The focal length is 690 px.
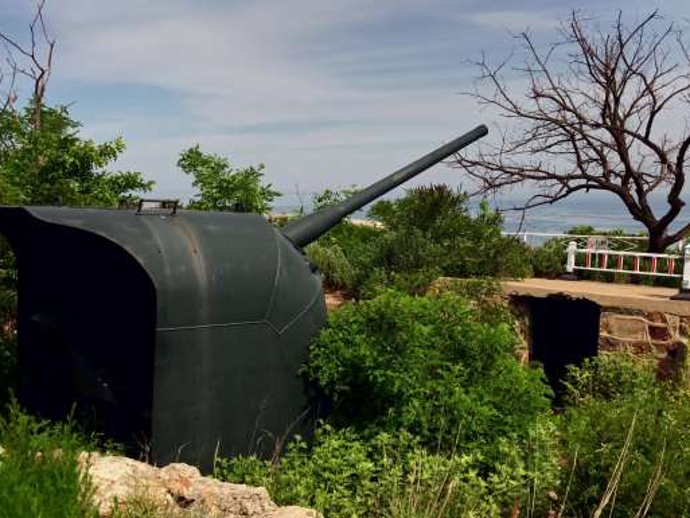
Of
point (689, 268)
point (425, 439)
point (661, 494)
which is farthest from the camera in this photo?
point (689, 268)

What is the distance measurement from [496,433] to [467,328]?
2.80ft

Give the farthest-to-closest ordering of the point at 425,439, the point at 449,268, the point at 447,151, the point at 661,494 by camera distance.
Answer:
the point at 449,268 → the point at 447,151 → the point at 425,439 → the point at 661,494

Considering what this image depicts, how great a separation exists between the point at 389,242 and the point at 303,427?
19.3 feet

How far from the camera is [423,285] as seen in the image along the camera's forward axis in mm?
9791

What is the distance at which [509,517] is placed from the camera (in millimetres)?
4427

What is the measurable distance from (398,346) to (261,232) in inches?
52.9

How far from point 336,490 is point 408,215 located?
7.57 metres

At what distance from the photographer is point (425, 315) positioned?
5494 mm

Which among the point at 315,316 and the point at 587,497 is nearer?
the point at 587,497

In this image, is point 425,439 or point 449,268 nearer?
point 425,439

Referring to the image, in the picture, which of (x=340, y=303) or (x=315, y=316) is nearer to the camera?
(x=315, y=316)

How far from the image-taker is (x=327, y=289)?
11139 mm

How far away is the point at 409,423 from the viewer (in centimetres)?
475

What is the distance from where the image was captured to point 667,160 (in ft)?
42.5

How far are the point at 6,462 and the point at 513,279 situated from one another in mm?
9262

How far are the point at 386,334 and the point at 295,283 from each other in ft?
2.86

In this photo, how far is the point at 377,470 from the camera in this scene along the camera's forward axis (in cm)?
471

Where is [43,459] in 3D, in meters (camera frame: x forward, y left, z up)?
(3.16, 1.38, -0.92)

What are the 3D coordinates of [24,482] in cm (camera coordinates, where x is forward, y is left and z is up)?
(287, 134, -93)

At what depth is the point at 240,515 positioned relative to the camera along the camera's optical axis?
131 inches

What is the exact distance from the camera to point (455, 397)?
4800 millimetres

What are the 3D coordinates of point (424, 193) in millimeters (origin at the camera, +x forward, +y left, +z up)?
(11473, -1318, 1095)
